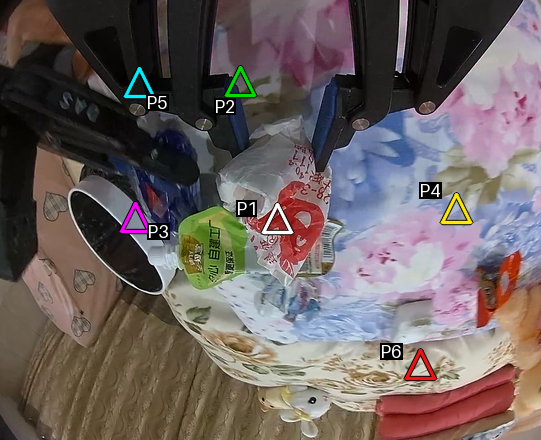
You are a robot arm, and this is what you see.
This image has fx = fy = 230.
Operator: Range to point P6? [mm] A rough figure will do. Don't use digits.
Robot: Three hundred fifty-one millimetres.
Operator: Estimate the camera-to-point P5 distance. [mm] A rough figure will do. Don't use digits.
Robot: Fifty-three millimetres.
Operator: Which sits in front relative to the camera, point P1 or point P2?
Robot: Point P1.
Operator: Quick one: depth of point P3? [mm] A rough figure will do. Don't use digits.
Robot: Two hundred eighteen millimetres.
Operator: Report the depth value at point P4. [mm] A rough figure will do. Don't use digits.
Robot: One hundred thirty-seven millimetres.
